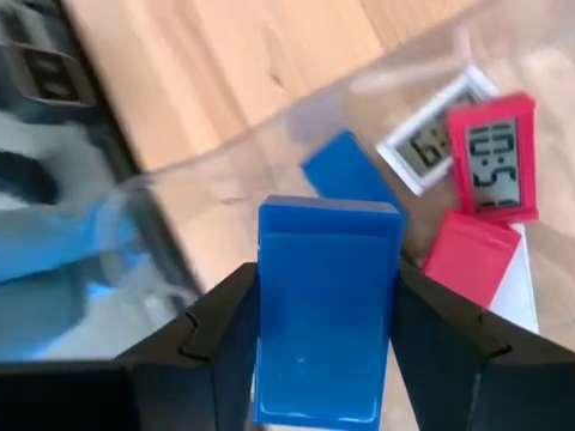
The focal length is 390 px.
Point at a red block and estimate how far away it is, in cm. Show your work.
Position in the image: (471, 259)
Opposite edges: (436, 238), (505, 270)
Apparent size = sqrt((505 - 436)^2 + (270 - 238)^2) = 76 px
Physical size ≈ 3.5 cm
Depth = focal length * physical size / apparent size = 390 * 3.5 / 76 = 18.0 cm
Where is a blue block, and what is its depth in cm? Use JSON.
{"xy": [326, 314], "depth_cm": 9.5}
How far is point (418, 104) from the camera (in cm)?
22.0
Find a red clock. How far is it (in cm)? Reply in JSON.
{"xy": [492, 156], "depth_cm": 18.1}
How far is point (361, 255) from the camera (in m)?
0.09
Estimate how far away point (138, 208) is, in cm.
30.1
